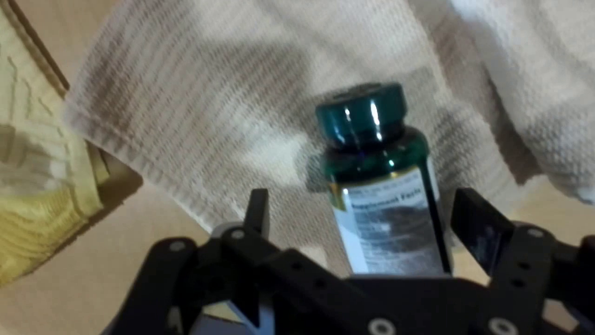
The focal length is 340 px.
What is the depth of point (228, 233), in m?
0.114
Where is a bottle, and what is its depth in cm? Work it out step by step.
Location: (377, 162)
Edges: (330, 196), (434, 172)
Size in the image = √((434 − 330)² + (196 − 172)²) = 107 px
Real size ≈ 4.7 cm
Depth = focal length × real size / size in the image = 340 × 4.7 / 107 = 14.9 cm
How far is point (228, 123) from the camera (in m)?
0.185
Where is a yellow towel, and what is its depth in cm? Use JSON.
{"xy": [50, 201], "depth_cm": 17.7}
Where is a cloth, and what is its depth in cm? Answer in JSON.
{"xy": [209, 73], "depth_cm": 17.7}
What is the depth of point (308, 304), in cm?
8.0
